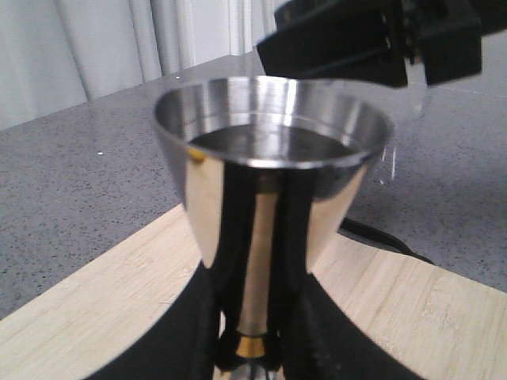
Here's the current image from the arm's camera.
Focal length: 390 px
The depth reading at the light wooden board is 22.6 centimetres.
